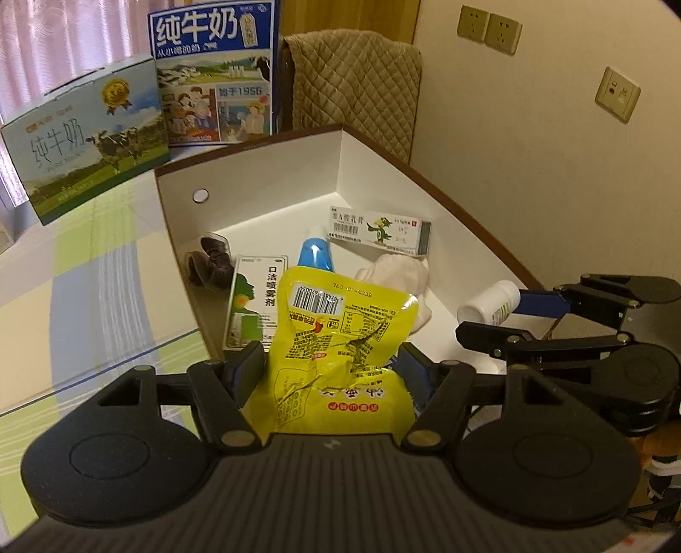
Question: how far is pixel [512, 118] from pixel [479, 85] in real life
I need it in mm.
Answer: 116mm

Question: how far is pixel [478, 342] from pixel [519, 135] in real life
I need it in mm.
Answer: 642mm

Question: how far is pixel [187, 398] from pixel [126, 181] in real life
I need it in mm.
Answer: 515mm

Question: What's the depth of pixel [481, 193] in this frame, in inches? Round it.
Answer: 30in

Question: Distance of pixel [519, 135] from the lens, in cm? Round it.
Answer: 59cm

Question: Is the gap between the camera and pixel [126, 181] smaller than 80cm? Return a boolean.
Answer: true

